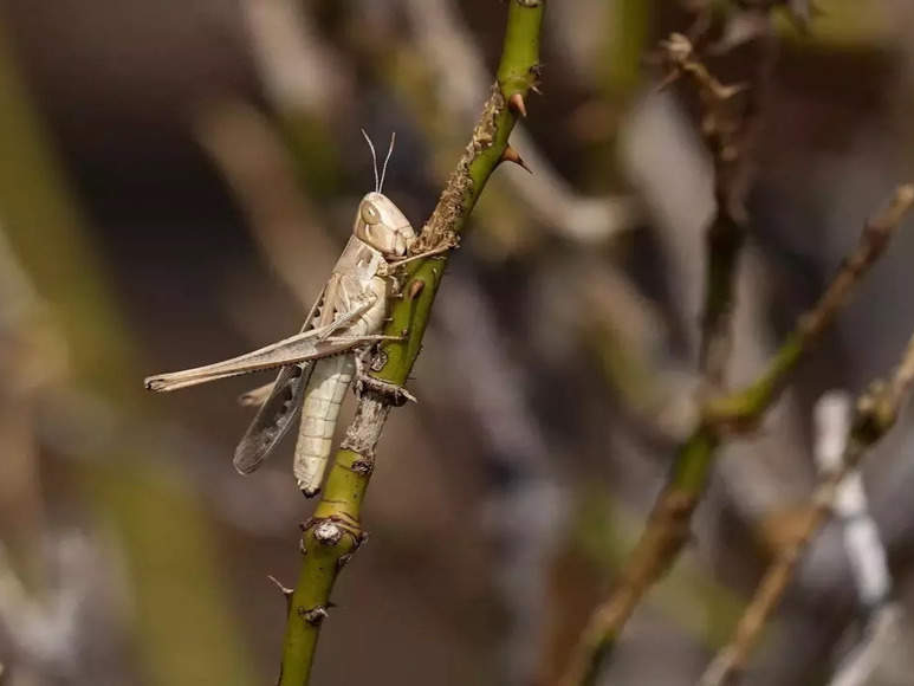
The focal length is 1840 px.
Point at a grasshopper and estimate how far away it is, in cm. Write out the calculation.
Pixel: (319, 345)
Edge pixels: (244, 471), (393, 135)
Size in the image = sqrt((393 - 244)^2 + (471 - 135)^2) = 368 px
True size: about 5.0 cm
Depth = focal length * true size / size in the image = 1840 * 5.0 / 368 = 25.0 cm
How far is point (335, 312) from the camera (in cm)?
25.1
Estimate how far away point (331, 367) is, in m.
0.25
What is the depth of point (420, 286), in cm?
20.8
